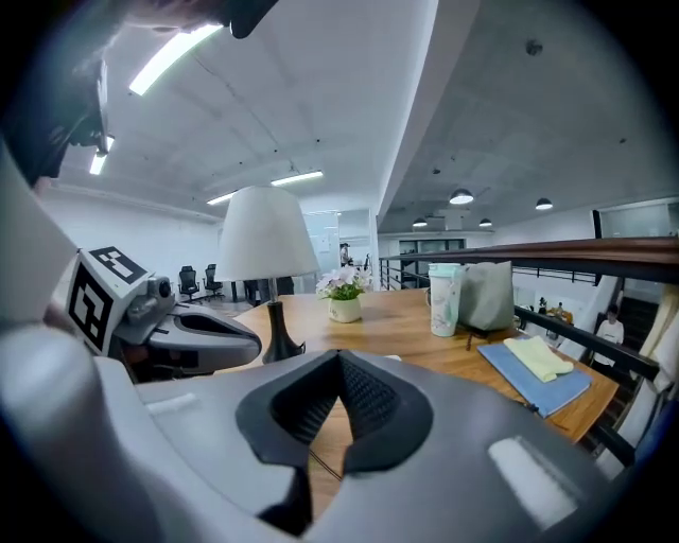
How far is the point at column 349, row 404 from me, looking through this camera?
Depth: 0.09 metres.
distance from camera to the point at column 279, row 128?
2.47 metres.
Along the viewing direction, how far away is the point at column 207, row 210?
Looks like 4.08 metres.
